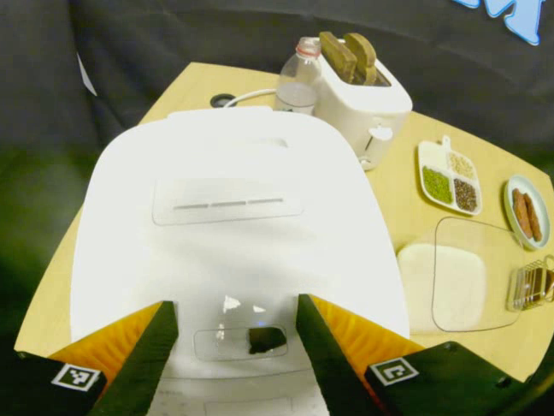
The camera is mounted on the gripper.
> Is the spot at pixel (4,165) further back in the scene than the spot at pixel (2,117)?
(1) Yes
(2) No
(1) Yes
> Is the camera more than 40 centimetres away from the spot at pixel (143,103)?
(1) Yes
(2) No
(1) Yes
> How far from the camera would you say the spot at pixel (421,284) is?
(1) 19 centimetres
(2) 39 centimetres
(2) 39 centimetres
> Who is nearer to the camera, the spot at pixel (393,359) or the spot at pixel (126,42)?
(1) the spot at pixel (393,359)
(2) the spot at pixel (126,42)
(1) the spot at pixel (393,359)
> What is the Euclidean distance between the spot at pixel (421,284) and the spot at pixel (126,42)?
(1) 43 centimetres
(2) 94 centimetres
(2) 94 centimetres
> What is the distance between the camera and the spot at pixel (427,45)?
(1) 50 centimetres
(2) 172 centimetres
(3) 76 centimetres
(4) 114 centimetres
(1) 50 centimetres
